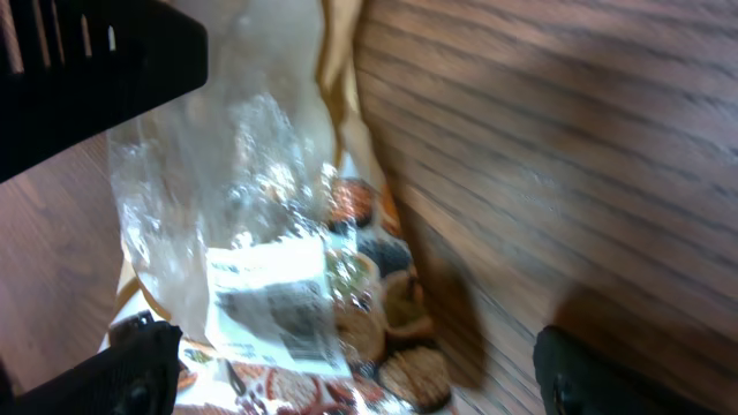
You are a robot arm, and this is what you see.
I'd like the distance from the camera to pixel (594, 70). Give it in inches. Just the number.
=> 3
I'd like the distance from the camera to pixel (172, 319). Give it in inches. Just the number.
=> 5
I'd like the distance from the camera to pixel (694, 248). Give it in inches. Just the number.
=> 3
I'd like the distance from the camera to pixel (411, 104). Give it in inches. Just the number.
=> 4
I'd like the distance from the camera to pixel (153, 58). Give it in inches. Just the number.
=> 3
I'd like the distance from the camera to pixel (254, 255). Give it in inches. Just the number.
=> 4
